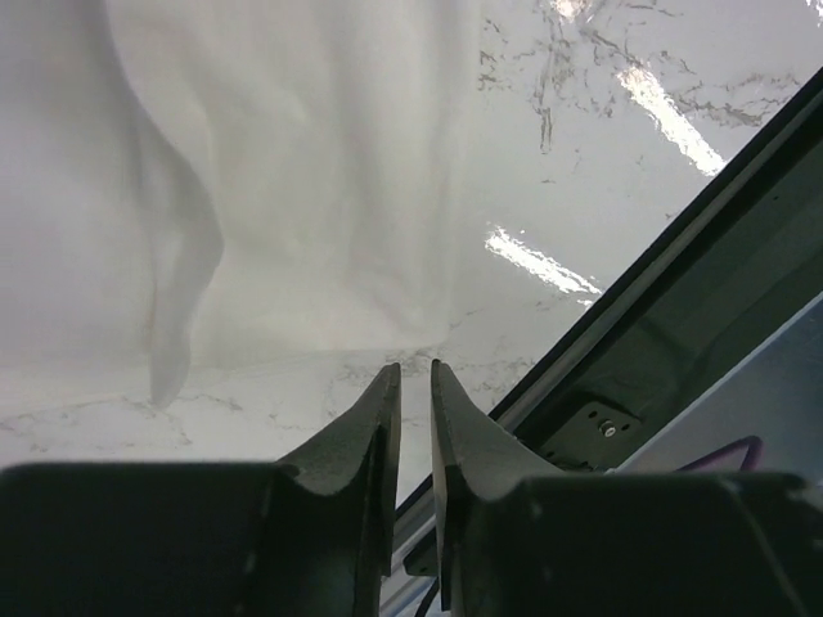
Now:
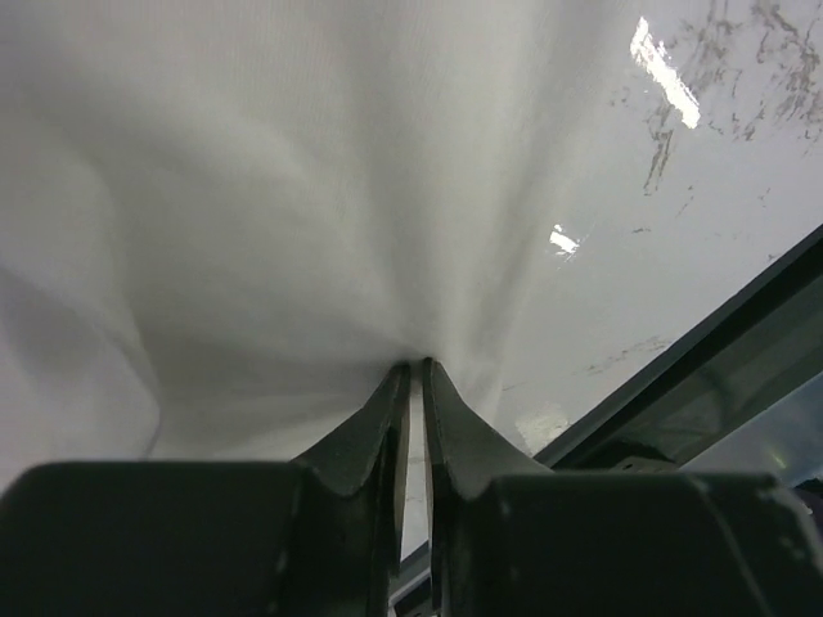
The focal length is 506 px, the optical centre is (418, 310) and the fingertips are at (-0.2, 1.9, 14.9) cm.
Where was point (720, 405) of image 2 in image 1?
[672, 361]
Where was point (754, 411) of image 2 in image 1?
[714, 372]
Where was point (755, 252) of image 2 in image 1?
[651, 211]
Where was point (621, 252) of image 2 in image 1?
[536, 198]
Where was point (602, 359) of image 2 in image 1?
[545, 295]
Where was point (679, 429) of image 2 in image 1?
[639, 384]
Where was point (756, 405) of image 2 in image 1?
[710, 364]
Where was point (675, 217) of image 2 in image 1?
[572, 173]
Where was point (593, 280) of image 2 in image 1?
[519, 220]
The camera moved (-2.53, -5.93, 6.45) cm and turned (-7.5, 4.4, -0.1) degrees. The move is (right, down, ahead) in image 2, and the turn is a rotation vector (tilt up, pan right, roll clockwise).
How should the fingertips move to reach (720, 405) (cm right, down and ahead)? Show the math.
Same point in image 1: (672, 361)
Lens distortion: small
Corrected for the turn = (672, 361) rotated by (7.5, -4.4, 0.1) degrees = (624, 294)
Shift in y = 294 − 405 = -111 px
Pixels from centre = 294 − 310 = -16 px
Depth = (focal length × move down − pixels from centre × move ahead) ÷ shift = (506 × (-5.93) − (-16) × 6.45) ÷ (-111) = (-3000.58 − (-103.2)) ÷ (-111) = -2897.38 ÷ (-111) = 26.1 cm
Right of the camera ≈ 15.8 cm
Down from the camera ≈ 5.0 cm
Offset = (right, down, depth) − fingertips = (15.8, 5.0, 26.1) − (-0.2, 1.9, 14.9) = (16.0, 3.1, 11.2) cm
Would the fingertips close on that exact spot? no
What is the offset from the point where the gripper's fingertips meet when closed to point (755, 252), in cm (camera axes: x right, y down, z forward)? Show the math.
Same point in image 1: (651, 211)
Lens distortion: small
Corrected for the turn = (651, 211) rotated by (7.5, -4.4, 0.1) degrees = (613, 145)
Shift in x = 613 − 755 = -142 px
Pixels from centre = 613 − 418 = 195 px
Depth = (focal length × move right − pixels from centre × move ahead) ÷ shift = (506 × (-2.53) − 195 × 6.45) ÷ (-142) = (-1280.18 − 1257.75) ÷ (-142) = -2537.93 ÷ (-142) = 17.9 cm
Right of the camera ≈ 12.1 cm
Down from the camera ≈ -2.1 cm
Offset = (right, down, depth) − fingertips = (12.1, -2.1, 17.9) − (-0.2, 1.9, 14.9) = (12.3, -4.0, 3.0) cm
Would the fingertips close on that exact spot? no
